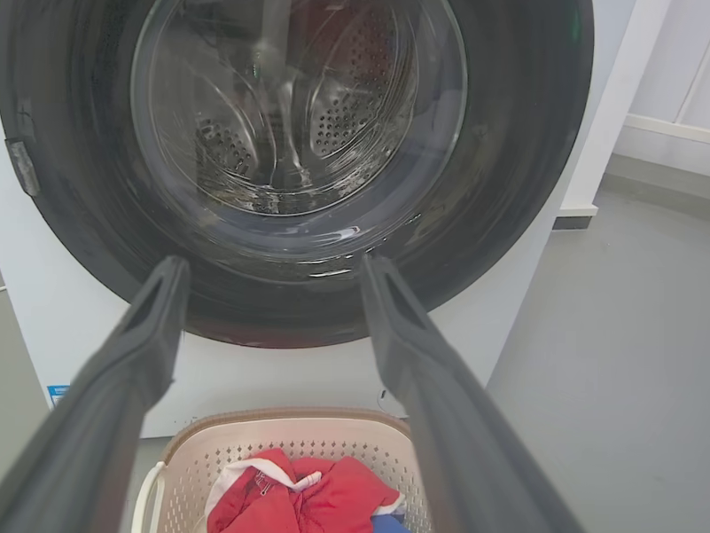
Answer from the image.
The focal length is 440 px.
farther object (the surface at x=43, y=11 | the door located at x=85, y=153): door located at x=85, y=153
